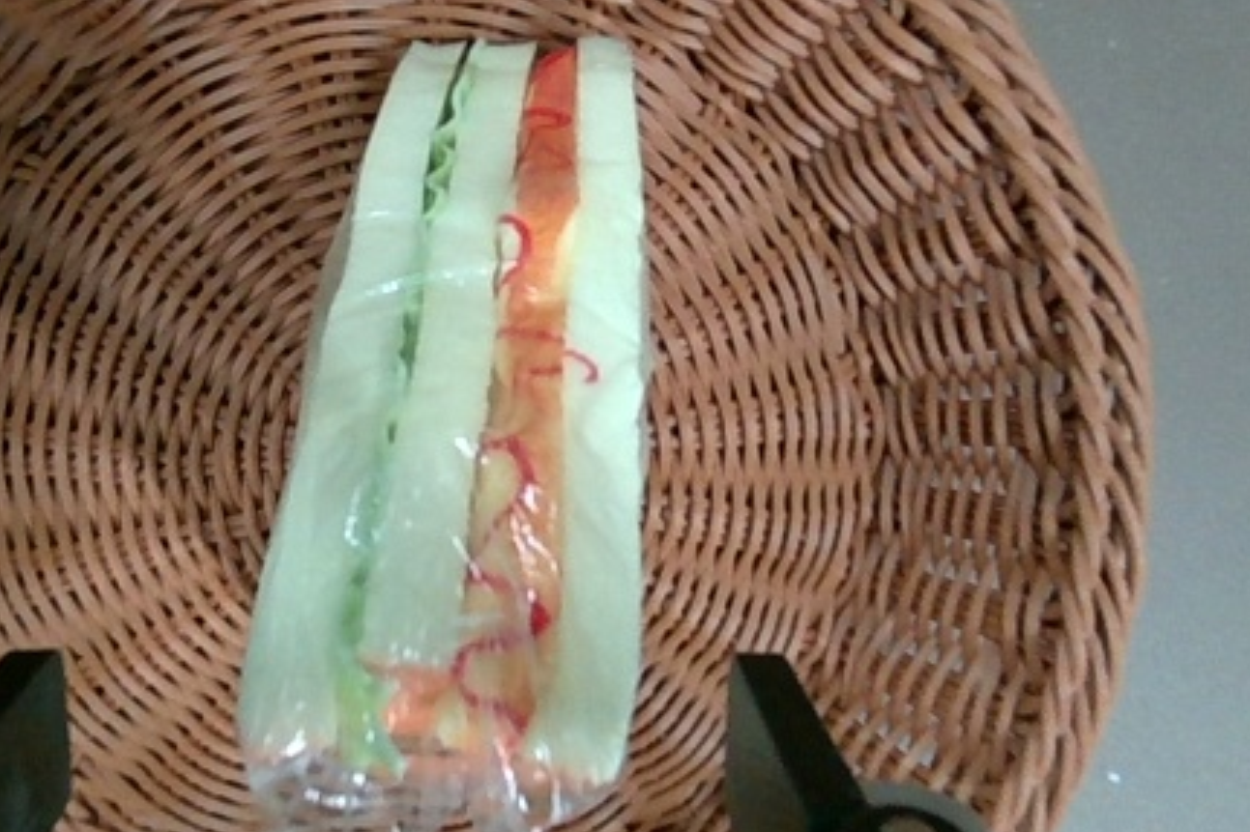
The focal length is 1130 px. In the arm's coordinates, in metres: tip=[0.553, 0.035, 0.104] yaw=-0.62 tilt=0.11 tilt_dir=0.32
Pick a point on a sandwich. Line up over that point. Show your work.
Sandwich: at (468, 442)
Spot straight below the gripper: (405, 667)
Error right in the image: about 0.009 m
Error up in the image: about 0.034 m
Image right, in the arm's axes = (cos(yaw), sin(yaw)) = (cos(-0.62), sin(-0.62)) = (0.814, -0.581)
Image up, in the arm's axes = (-sin(yaw), cos(yaw)) = (0.581, 0.814)
Move = error right * image right + error up * image up = 0.009 * (0.814, -0.581) + 0.034 * (0.581, 0.814) = (0.027, 0.022) m
New position = tip + move = (0.553, 0.035) + (0.027, 0.022) = (0.580, 0.057) m
Length of the move = sqrt(0.027^2 + 0.022^2) = 0.035 m
Already lined up (within 0.02 m)? 0.035 >= 0.02, so no
